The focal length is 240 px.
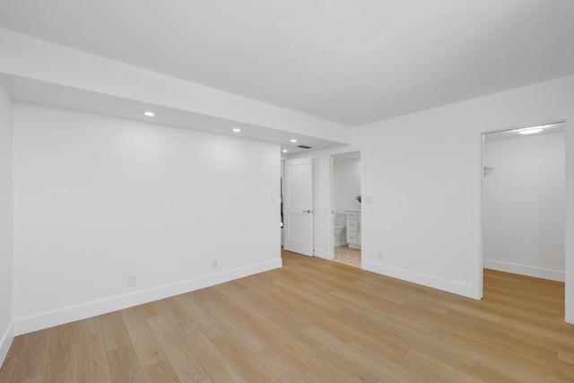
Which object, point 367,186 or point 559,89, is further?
point 367,186

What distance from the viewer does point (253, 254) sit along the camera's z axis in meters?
4.23

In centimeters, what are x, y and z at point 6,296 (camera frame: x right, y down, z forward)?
(-254, 95, 220)

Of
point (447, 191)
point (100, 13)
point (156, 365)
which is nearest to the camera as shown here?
point (100, 13)

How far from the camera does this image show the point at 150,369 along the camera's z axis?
195 cm

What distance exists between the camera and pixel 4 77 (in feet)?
6.28

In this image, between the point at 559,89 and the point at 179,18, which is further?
the point at 559,89

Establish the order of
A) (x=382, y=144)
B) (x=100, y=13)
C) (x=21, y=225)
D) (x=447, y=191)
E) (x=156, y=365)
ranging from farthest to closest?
(x=382, y=144)
(x=447, y=191)
(x=21, y=225)
(x=156, y=365)
(x=100, y=13)

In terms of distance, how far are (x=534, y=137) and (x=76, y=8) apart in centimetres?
608

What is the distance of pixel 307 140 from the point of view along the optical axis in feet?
14.1

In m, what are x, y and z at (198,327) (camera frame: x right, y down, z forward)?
(-0.92, 1.42, 2.53)

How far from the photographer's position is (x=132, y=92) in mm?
2385

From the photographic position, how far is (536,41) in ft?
6.54

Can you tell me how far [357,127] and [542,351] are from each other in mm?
3700

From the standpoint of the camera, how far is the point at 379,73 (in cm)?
249

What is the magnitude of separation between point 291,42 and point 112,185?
8.48 feet

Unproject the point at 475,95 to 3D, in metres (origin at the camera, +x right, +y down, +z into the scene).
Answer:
(2.44, -1.24, 3.13)

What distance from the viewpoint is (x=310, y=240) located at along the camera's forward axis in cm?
525

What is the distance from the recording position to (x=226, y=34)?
6.20ft

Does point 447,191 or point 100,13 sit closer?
point 100,13

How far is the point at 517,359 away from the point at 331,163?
378 cm

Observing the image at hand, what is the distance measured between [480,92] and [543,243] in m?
2.92

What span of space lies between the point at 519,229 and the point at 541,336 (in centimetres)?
259
